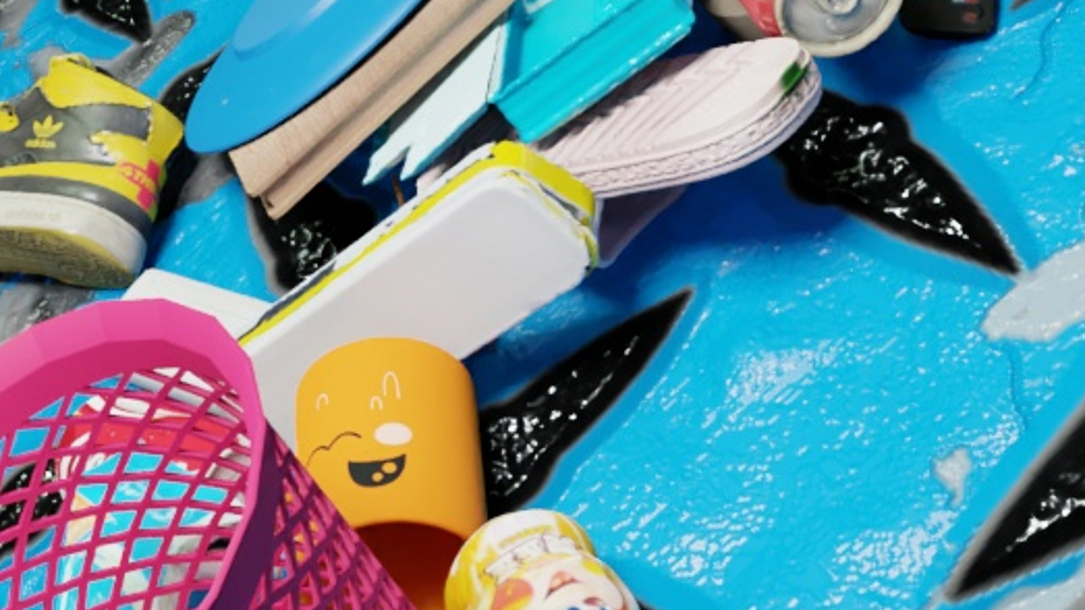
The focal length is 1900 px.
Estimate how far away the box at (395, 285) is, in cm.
81.7
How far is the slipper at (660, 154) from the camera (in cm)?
83.5
